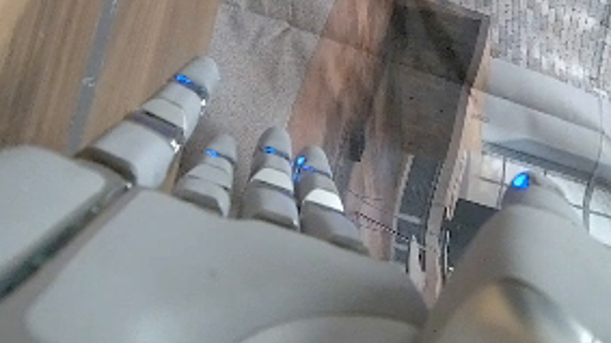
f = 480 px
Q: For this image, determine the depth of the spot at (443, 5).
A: roughly 54.1 centimeters
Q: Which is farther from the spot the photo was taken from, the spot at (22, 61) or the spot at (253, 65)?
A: the spot at (253, 65)
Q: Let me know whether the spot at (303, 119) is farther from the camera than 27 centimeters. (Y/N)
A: Y
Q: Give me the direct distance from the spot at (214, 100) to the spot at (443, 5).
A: roughly 28.6 centimeters
